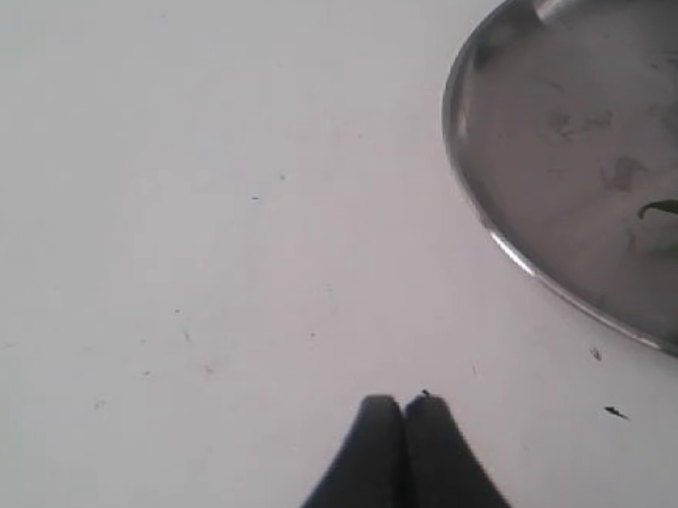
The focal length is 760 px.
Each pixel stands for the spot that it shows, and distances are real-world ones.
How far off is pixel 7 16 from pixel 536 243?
0.330m

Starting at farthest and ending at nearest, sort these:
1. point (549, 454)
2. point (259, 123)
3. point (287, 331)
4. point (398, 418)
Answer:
point (259, 123), point (287, 331), point (549, 454), point (398, 418)

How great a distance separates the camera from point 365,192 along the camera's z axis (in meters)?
0.309

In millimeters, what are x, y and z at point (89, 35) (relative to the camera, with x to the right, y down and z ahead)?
(-131, -116, 417)

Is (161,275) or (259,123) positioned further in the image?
(259,123)

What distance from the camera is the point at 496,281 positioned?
26.9cm

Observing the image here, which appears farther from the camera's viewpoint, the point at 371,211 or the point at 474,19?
the point at 474,19

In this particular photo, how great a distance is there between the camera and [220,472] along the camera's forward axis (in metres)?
0.231

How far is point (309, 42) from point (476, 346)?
20.6 centimetres

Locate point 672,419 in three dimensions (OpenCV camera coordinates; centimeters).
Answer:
(10.0, 5.0, 22.5)

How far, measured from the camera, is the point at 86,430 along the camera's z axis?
247mm

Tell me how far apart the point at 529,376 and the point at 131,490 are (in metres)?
0.125

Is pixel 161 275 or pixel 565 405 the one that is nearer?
pixel 565 405

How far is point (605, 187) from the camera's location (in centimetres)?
29.1

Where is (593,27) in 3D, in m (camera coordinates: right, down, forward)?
(0.121, -0.109, 0.360)

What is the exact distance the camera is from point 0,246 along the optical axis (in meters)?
0.309

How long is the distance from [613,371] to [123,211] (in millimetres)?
198

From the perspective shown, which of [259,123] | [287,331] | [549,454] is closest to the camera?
[549,454]

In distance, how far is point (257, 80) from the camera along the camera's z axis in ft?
1.225

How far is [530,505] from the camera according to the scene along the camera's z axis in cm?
21.3

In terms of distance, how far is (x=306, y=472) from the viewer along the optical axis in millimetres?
228

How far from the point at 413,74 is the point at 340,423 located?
0.189 meters
